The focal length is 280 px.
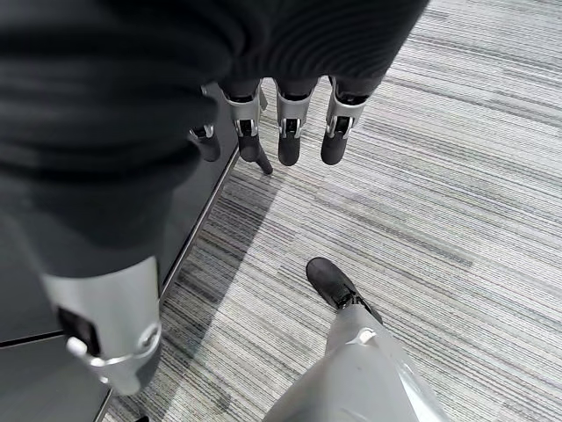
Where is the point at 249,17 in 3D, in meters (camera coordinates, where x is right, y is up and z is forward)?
(-0.004, 0.045, 0.061)

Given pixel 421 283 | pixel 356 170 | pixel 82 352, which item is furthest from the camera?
pixel 356 170

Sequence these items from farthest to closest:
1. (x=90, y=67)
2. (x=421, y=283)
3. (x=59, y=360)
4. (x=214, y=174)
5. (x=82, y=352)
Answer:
(x=421, y=283) → (x=214, y=174) → (x=59, y=360) → (x=82, y=352) → (x=90, y=67)

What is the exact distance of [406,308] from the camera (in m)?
0.535

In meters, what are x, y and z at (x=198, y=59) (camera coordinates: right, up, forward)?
(-0.015, 0.035, 0.060)

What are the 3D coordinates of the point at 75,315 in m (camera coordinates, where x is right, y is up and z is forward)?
(-0.044, -0.021, 0.063)

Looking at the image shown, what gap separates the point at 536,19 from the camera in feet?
1.925

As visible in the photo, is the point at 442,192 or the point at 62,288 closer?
the point at 62,288

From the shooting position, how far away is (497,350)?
19.09 inches

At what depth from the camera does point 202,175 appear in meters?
0.401

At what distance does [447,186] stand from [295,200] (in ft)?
1.022

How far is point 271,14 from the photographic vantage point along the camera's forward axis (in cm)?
6.2

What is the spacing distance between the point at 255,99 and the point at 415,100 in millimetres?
628

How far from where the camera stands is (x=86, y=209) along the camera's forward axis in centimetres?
5.4

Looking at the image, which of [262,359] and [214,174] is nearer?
[214,174]

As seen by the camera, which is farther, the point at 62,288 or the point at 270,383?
the point at 270,383

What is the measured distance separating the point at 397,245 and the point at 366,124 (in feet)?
0.946

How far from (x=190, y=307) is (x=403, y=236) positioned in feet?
1.632

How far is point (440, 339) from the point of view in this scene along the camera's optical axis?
511mm

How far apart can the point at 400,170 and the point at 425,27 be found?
0.364 m

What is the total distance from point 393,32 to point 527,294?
62.5 cm

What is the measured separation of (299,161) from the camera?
0.669 meters

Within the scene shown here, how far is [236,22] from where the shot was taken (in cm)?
6.1
